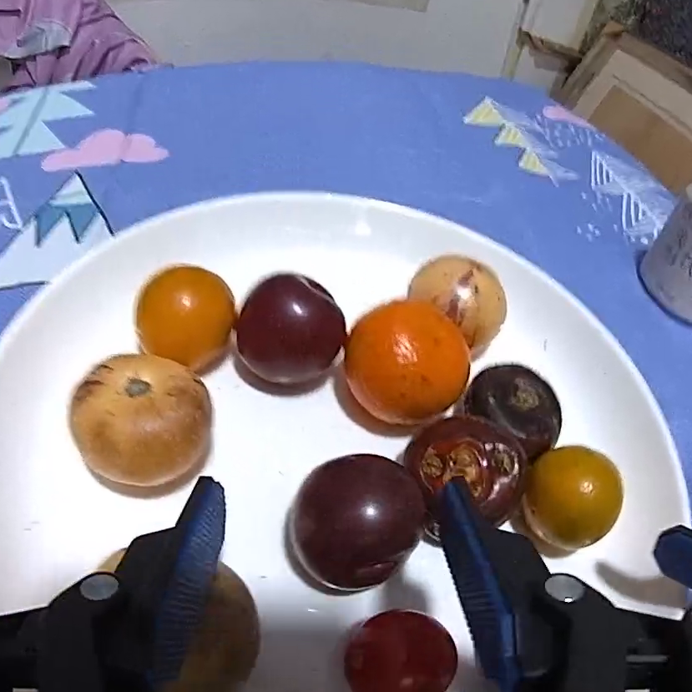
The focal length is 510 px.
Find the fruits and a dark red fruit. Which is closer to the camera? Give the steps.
Fruits: pixel (406, 361), depth ≈ 17.0 cm
Dark red fruit: pixel (356, 519), depth ≈ 12.9 cm
Compare the depths: 12.9 < 17.0
Closer to the camera: dark red fruit
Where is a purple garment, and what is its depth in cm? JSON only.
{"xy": [46, 31], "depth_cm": 66.4}
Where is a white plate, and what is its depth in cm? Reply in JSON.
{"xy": [46, 497], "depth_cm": 14.7}
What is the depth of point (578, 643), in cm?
6.2
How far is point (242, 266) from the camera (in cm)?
22.4
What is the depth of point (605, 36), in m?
1.078
